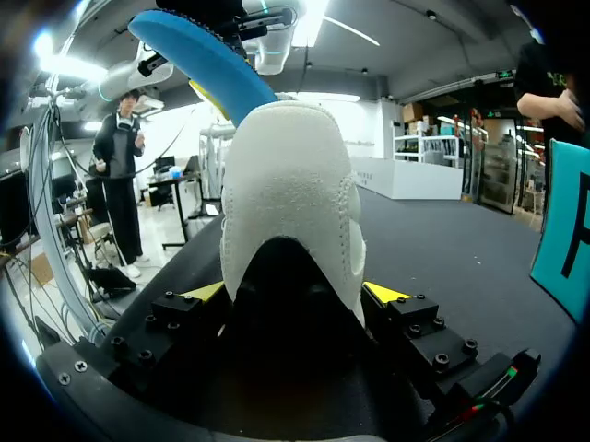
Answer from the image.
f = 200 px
Comparing the surface at column 278, row 190 and the surface at column 382, row 168, the more distant object is the surface at column 382, row 168.
Of the surface at column 188, row 98 and the surface at column 206, row 251, the more distant from the viewpoint is the surface at column 188, row 98.
The estimated depth of the surface at column 445, row 155 from the camera is 104 in.
The range from the camera to the surface at column 247, row 244 is 3 in.
The distance from the camera to the surface at column 387, row 284 is 6 in.
